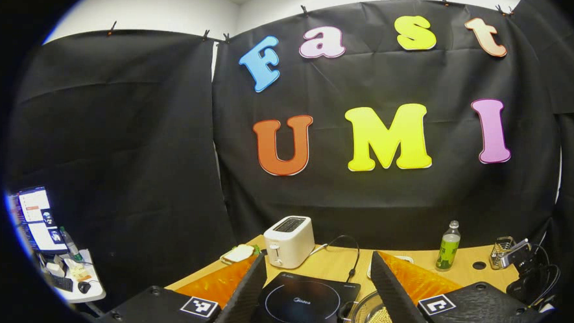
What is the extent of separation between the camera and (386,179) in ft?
2.558

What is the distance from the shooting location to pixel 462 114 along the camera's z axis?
609 millimetres

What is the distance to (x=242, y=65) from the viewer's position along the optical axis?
3.750 feet

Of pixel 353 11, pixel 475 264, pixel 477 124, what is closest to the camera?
pixel 475 264

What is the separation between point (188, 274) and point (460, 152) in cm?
155.9

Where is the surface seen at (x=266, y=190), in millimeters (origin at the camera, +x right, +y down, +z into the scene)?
(-106, 168, 1060)

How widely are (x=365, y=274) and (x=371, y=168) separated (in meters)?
0.486

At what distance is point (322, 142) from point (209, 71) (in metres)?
0.953

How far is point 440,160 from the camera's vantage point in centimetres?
66.6

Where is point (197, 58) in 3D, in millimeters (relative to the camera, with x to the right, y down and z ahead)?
(-633, -772, 1146)

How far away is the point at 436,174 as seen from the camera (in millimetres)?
674

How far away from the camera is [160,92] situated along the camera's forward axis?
3.271ft

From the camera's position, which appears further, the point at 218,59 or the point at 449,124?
the point at 218,59

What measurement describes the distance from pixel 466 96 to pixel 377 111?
42.4 centimetres

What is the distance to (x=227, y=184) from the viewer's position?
119.8 cm

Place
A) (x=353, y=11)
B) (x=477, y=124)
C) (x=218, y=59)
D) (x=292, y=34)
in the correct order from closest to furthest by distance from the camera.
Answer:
(x=477, y=124)
(x=353, y=11)
(x=292, y=34)
(x=218, y=59)

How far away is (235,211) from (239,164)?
0.326 m

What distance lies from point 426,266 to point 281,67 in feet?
3.997

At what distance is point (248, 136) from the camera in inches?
43.77

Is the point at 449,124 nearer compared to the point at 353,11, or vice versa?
the point at 449,124

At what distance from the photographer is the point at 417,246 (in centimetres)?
71.1

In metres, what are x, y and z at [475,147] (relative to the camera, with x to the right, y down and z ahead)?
(0.751, -0.075, 0.582)

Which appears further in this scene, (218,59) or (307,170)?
(218,59)
